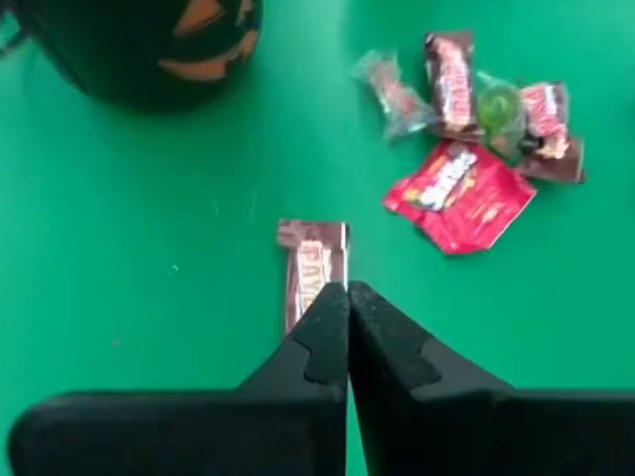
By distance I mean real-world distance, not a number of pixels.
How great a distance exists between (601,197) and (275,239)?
0.221 meters

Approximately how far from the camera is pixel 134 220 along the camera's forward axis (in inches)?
10.52

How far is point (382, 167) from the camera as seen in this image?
29.4 cm

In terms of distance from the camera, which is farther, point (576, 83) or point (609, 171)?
point (576, 83)

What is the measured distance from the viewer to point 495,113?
0.294 metres

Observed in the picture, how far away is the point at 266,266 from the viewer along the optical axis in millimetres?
262

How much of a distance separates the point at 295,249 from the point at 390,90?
0.428ft

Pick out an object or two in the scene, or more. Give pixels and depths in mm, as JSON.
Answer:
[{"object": "brown bar", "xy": [310, 270], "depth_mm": 256}]

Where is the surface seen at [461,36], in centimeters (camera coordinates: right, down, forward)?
(10.5, -14.9, 32.0)

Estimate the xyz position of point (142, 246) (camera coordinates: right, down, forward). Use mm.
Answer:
(-108, 5, 261)

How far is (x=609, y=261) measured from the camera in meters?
0.279

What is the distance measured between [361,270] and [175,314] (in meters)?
0.113

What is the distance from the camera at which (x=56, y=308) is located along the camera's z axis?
0.243m

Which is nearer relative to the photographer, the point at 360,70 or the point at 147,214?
the point at 147,214

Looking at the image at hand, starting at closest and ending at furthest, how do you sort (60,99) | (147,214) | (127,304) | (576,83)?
(127,304)
(147,214)
(60,99)
(576,83)

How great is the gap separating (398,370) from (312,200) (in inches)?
8.65

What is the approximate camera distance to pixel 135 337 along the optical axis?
241 millimetres

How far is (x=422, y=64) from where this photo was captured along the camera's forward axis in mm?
331
